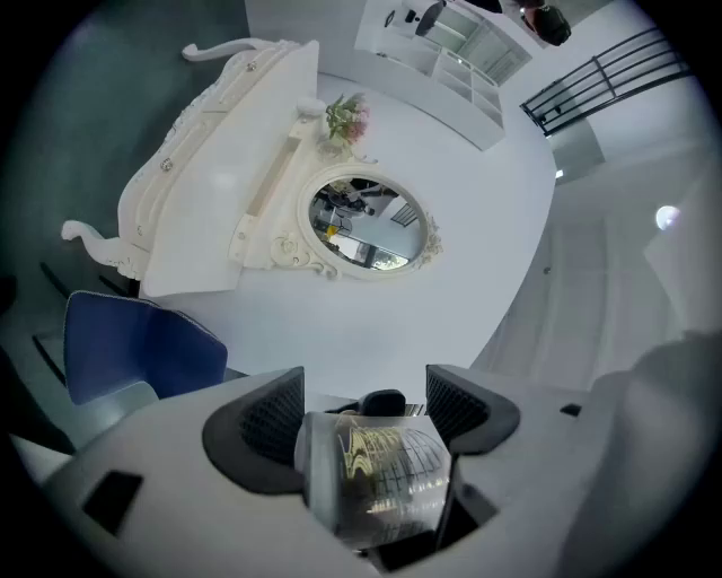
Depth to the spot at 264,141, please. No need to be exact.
Roughly 0.43 m from the viewpoint.
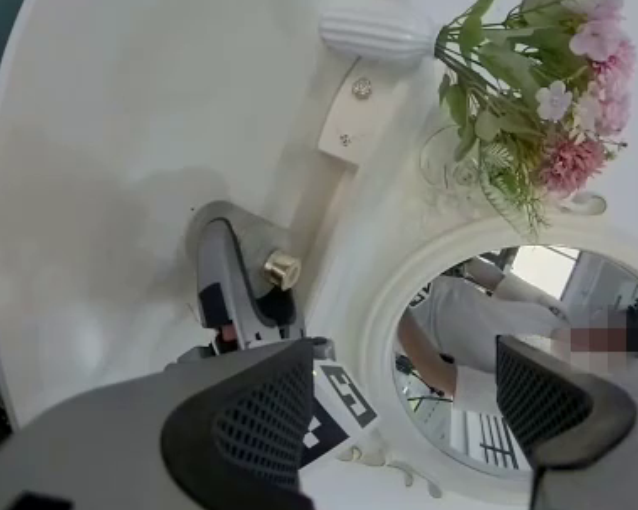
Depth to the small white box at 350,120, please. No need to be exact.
Roughly 0.28 m from the viewpoint.
